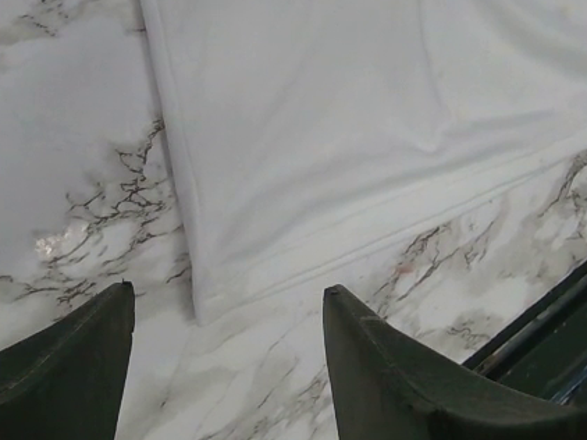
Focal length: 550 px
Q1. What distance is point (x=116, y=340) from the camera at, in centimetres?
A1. About 12.7 cm.

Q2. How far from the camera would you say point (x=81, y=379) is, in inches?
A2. About 3.9 in.

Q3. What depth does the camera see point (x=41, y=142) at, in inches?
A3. About 7.3 in.

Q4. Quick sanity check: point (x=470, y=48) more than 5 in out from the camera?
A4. Yes.

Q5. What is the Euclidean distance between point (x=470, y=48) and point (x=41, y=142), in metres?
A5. About 0.205 m.

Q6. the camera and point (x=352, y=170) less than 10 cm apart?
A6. No.

